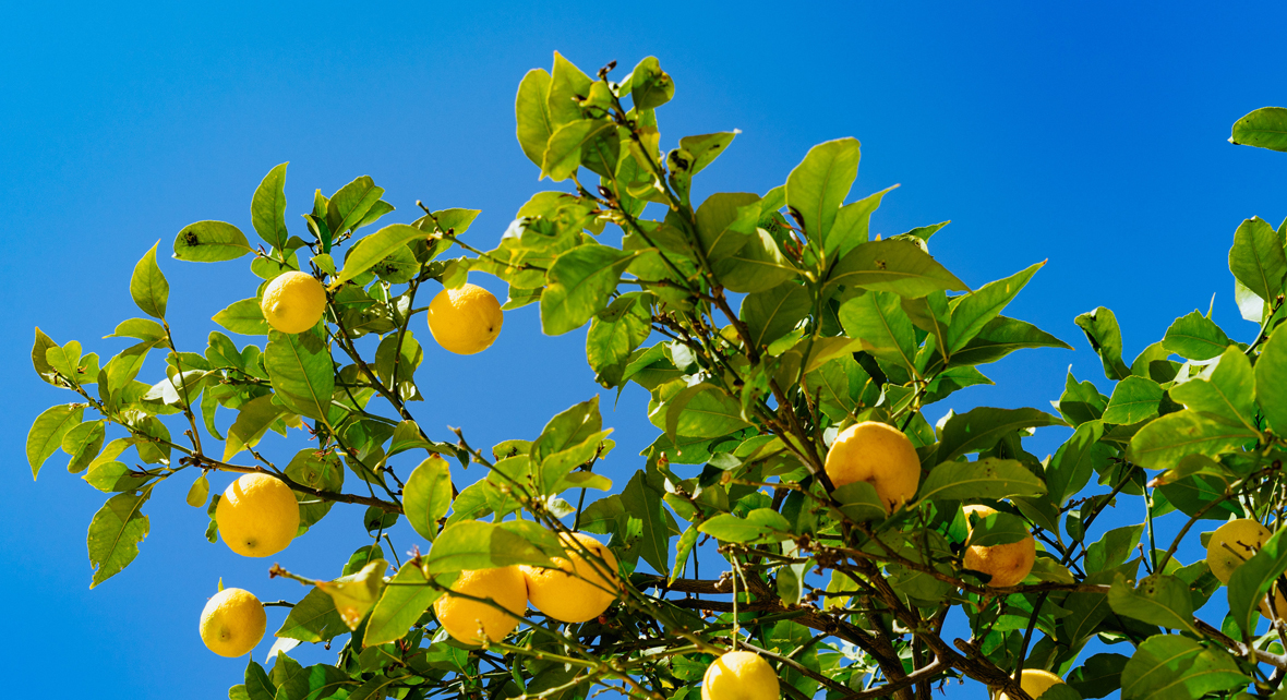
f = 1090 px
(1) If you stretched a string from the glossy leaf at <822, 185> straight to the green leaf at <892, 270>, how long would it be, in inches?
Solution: Close to 2.9 in.
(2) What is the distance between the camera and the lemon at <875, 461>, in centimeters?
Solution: Estimated at 74.0 cm.
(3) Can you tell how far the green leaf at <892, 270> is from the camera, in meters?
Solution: Close to 0.721 m.
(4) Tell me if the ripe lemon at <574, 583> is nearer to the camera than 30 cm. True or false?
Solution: false
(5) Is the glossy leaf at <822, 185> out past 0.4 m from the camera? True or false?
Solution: true
